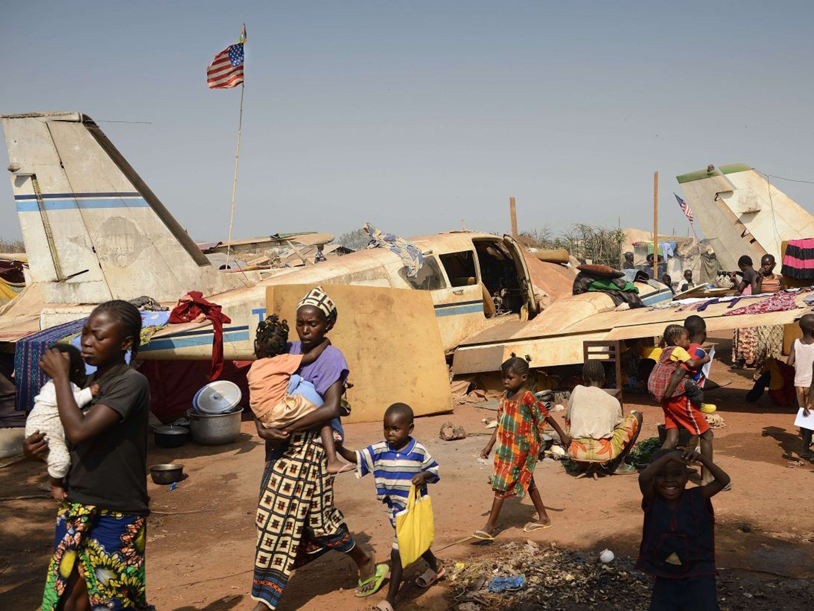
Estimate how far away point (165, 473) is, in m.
7.559
